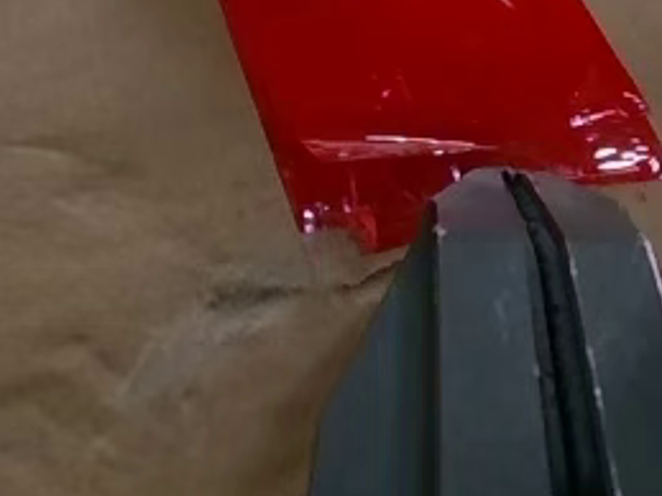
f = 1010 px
- Say the depth of the surface at (287,287). Answer in inches. Roughly is fine. Tell me briefly.
- Around 4 in.
- If you stretched a string from the surface at (231,70) straight to the surface at (67,182), how long would it be? Answer in inches. Roughly is fine. Tell me briefly.
- Just about 1 in.
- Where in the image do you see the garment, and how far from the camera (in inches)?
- This photo doesn't show any garment.
- Estimate how far from the lens the red tape at (420,52) is. Answer in inches. Roughly is fine. Tell me briefly.
- Looks like 5 in.
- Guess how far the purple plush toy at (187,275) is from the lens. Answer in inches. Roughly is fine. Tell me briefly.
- There isn't a purple plush toy in this view.
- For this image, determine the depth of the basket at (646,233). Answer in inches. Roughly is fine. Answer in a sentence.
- I'd need a view that shows the basket, and this one doesn't.
